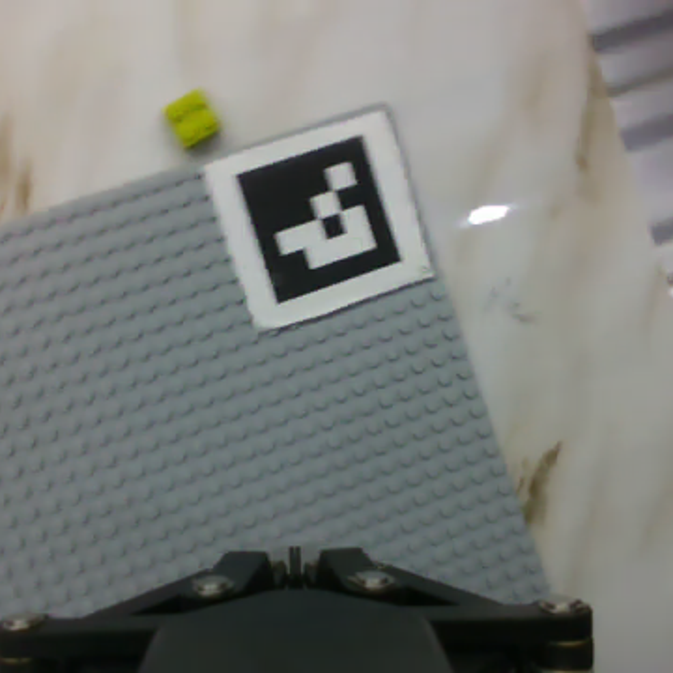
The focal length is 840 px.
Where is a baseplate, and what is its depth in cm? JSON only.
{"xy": [17, 427], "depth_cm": 30.4}
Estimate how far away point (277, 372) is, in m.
0.317
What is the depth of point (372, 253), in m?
0.317
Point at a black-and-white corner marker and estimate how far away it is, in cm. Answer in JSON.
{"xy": [313, 202], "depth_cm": 31.4}
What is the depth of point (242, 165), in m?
0.310
